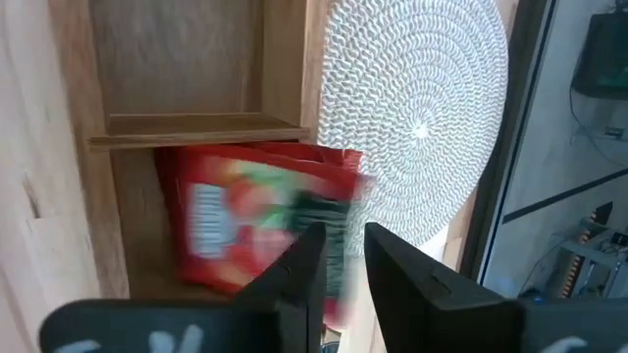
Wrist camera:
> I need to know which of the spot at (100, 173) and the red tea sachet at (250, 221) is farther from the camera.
the red tea sachet at (250, 221)
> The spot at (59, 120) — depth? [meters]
about 0.121 meters
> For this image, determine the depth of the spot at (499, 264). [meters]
about 2.595 meters
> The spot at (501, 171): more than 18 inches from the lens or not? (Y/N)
N
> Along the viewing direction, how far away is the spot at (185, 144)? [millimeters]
about 104 millimeters
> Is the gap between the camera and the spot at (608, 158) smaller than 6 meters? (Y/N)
Y
